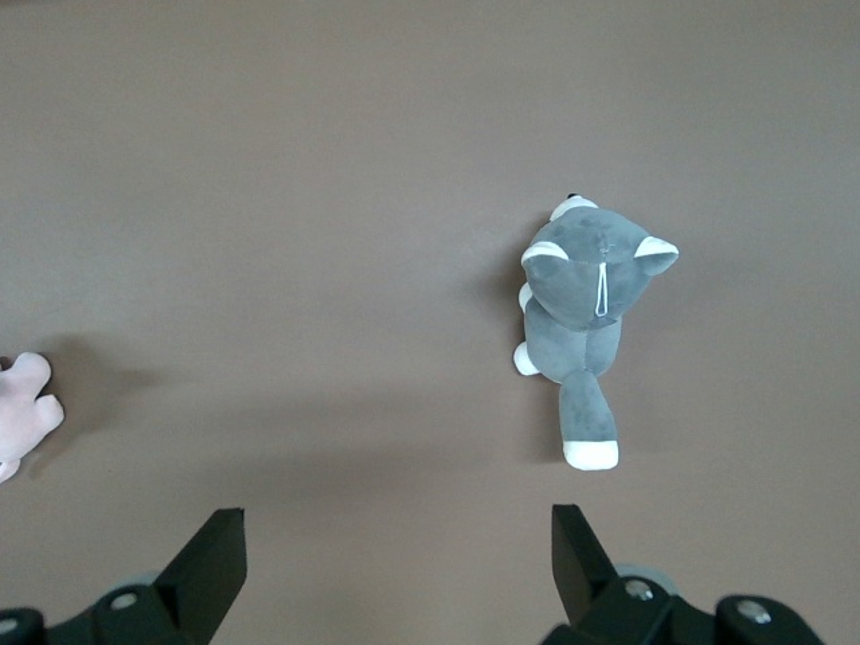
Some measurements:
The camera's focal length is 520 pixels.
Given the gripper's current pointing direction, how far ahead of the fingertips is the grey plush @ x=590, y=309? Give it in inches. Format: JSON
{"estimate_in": 12.5}

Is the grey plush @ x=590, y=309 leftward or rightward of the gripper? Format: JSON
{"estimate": "right"}

